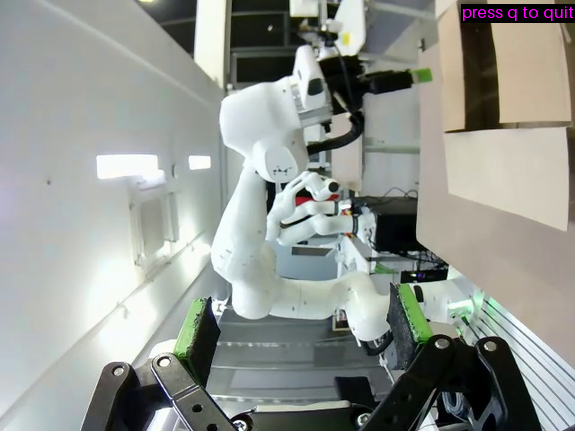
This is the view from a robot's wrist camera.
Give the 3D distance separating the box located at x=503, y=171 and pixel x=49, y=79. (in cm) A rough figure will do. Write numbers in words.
one hundred ninety centimetres
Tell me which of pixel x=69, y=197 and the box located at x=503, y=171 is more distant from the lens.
pixel x=69, y=197
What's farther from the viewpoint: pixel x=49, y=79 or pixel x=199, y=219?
pixel x=199, y=219
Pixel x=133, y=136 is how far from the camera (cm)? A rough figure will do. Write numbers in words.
two hundred eighteen centimetres
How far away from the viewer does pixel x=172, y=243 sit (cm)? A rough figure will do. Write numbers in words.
two hundred ninety-three centimetres
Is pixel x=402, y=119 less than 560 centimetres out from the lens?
yes
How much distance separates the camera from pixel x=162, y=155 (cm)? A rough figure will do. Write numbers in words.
two hundred sixty-five centimetres
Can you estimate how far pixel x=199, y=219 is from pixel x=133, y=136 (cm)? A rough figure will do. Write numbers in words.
one hundred fifty-four centimetres
